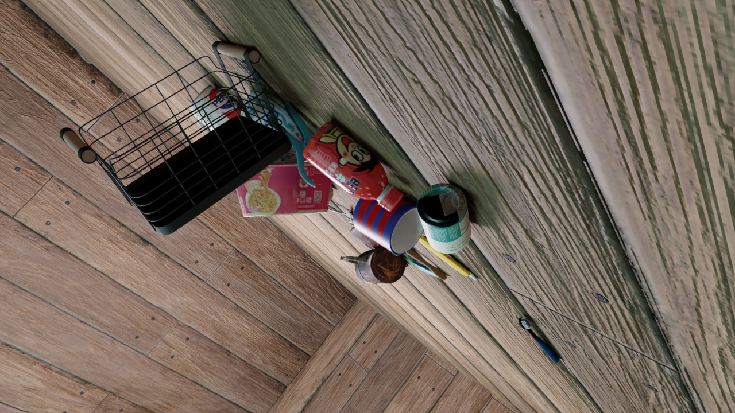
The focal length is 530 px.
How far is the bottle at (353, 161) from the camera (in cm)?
68.7
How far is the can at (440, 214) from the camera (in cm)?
61.2
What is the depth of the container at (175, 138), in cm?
68.3
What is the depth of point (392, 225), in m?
0.73
